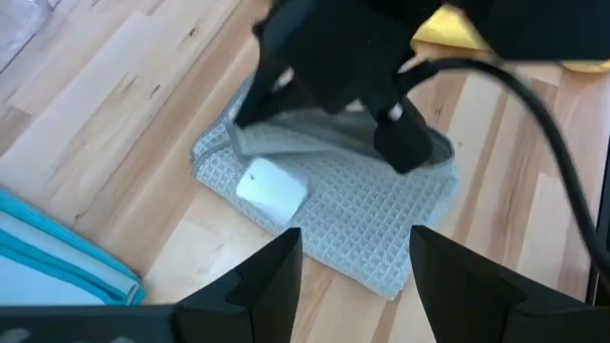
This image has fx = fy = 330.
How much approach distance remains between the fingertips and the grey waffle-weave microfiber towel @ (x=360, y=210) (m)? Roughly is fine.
0.14 metres
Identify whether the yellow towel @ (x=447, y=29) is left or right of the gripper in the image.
right
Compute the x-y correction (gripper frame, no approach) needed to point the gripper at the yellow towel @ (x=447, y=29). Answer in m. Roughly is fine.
0.11 metres right / 0.09 metres up
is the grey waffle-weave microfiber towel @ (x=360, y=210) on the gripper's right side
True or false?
true
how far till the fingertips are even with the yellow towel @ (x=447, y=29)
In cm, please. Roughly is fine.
26 centimetres
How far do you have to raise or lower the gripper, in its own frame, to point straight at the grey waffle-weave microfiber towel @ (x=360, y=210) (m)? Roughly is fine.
0.05 metres down
